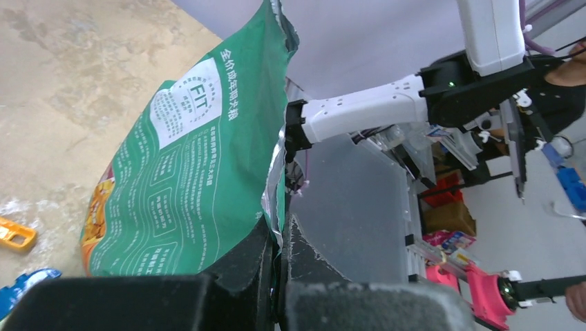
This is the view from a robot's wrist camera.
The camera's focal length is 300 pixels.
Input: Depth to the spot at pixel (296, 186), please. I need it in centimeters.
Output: About 63.1 cm.
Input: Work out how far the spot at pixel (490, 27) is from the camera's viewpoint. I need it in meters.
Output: About 0.343 m.
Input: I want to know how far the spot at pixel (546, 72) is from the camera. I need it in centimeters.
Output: About 39.4 cm.
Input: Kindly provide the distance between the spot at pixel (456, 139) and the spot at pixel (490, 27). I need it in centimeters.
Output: About 116.4 cm.
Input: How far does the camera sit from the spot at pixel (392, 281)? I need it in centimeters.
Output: About 70.6 cm.
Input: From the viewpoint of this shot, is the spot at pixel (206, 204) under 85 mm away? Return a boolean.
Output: False
